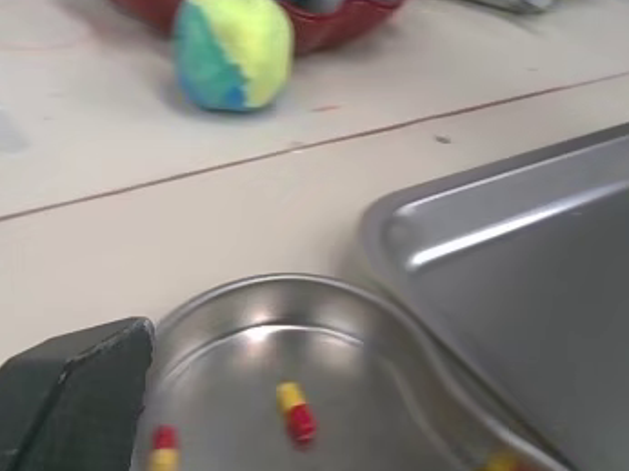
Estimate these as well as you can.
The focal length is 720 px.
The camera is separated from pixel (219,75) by 38.6cm.
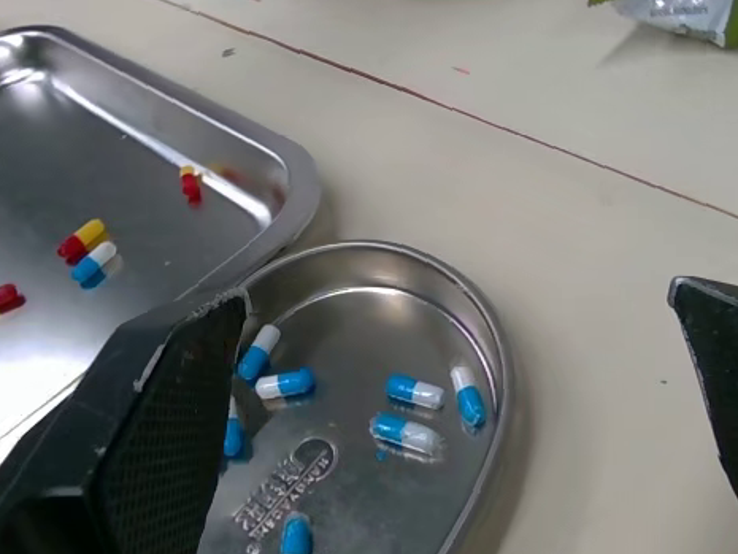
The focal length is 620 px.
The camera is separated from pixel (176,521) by 7.4cm.
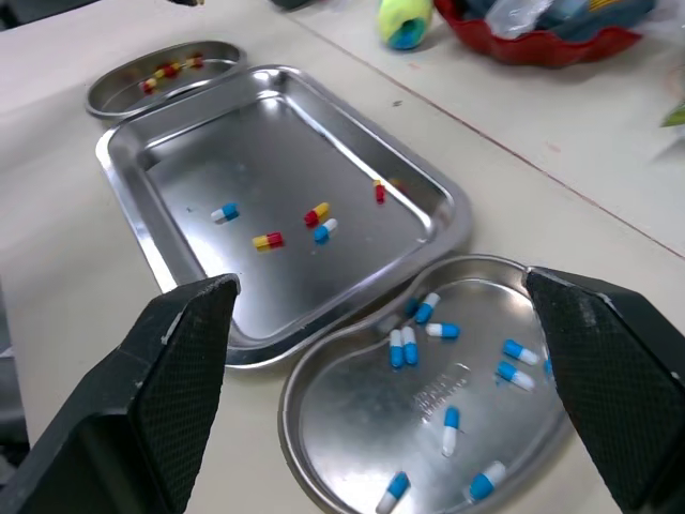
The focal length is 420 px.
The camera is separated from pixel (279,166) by 36.8cm.
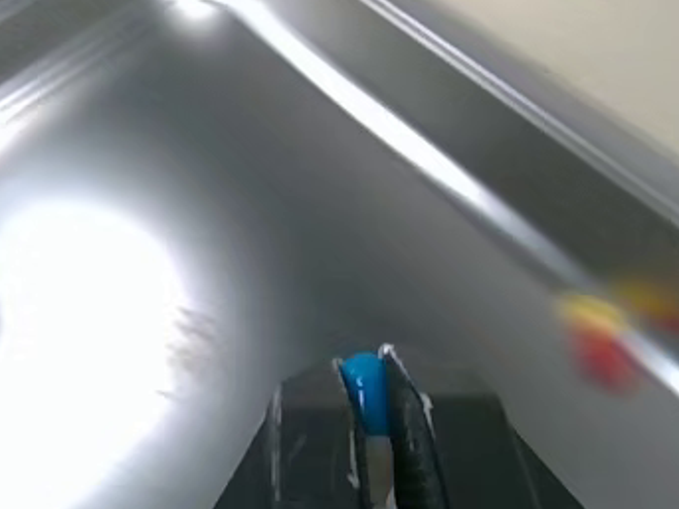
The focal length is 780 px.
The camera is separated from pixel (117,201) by 23.1cm.
